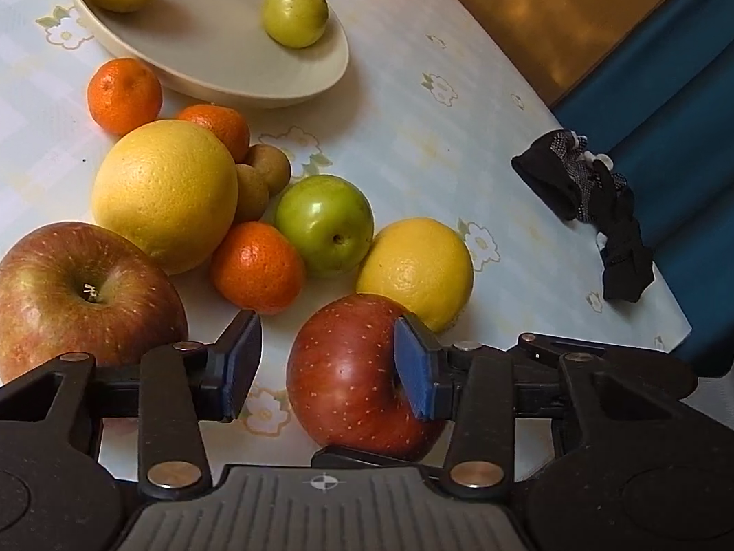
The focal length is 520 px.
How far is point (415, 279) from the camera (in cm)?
21.6
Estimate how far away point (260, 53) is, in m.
0.324
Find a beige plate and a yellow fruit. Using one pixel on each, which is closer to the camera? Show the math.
Beige plate: pixel (199, 32), depth: about 30.5 cm
Yellow fruit: pixel (165, 184), depth: about 16.9 cm
Compare the depths: 16.9 < 30.5
Answer: yellow fruit
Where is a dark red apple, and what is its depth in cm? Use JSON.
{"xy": [69, 287], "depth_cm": 12.8}
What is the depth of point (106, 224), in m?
0.171
